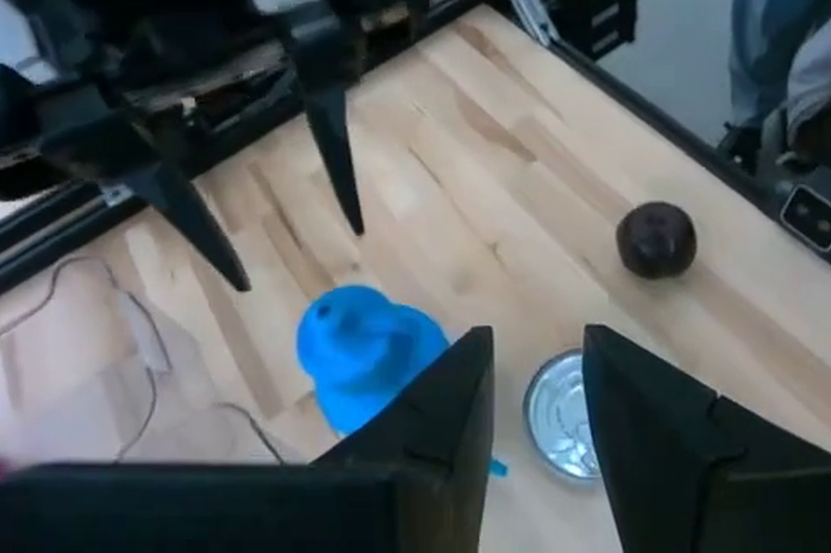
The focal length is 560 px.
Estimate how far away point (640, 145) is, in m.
0.493
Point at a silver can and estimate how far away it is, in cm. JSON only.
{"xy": [556, 407], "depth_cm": 36.0}
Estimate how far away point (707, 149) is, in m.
0.476
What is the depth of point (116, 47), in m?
0.191
